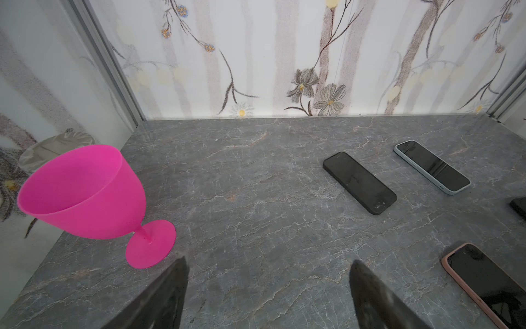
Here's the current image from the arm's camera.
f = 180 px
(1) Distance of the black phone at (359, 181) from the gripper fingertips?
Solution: 0.354 m
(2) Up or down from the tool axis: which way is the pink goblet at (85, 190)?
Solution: down
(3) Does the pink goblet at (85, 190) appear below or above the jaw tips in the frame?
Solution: above
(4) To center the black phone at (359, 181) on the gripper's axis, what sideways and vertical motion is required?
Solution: 0.196 m right, 0.122 m down
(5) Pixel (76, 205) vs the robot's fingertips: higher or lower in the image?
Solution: higher
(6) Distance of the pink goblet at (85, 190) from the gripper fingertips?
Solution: 0.244 m
